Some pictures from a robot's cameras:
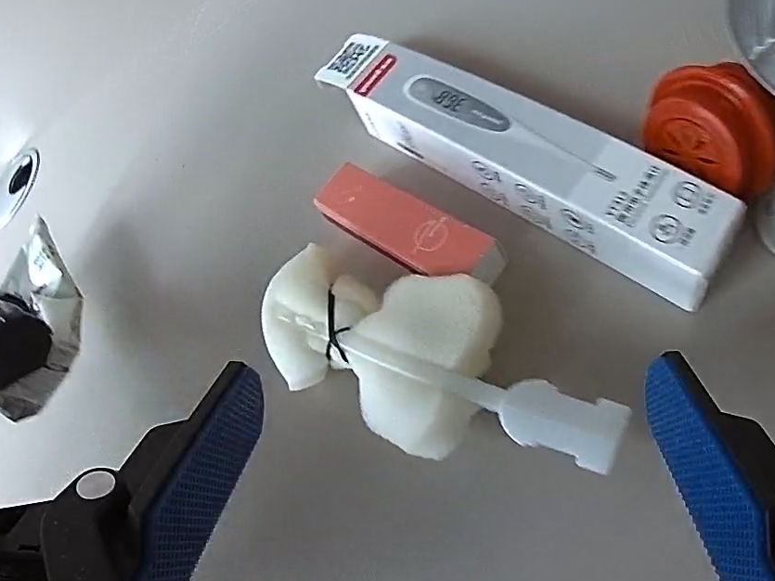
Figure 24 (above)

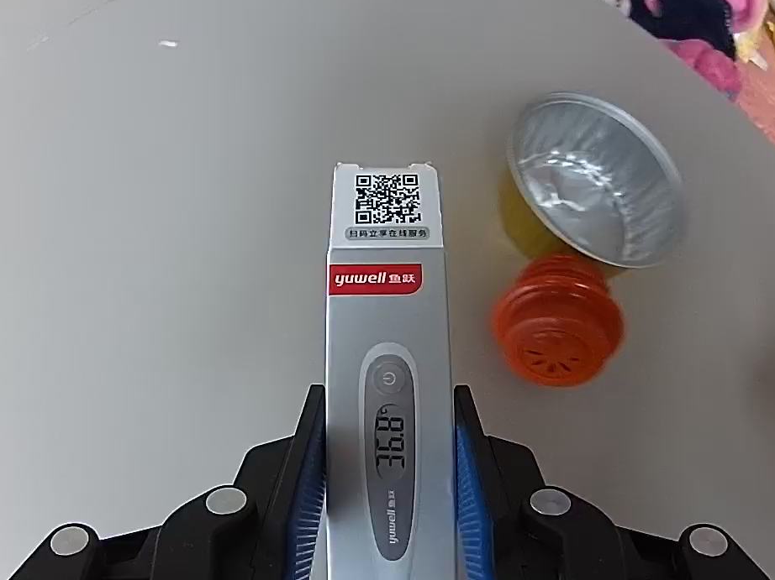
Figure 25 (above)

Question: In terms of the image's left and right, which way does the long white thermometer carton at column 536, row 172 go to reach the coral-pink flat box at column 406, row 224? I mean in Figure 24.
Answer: left

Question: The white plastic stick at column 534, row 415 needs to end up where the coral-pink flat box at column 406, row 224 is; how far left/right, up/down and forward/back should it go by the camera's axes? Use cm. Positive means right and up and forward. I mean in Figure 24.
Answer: (-3.4, 4.6, 4.3)

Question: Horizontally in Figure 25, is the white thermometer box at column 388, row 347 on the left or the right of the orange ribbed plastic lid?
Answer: left

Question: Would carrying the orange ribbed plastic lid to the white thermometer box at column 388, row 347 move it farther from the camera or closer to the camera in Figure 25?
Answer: closer

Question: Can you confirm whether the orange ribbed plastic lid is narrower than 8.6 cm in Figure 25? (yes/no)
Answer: yes

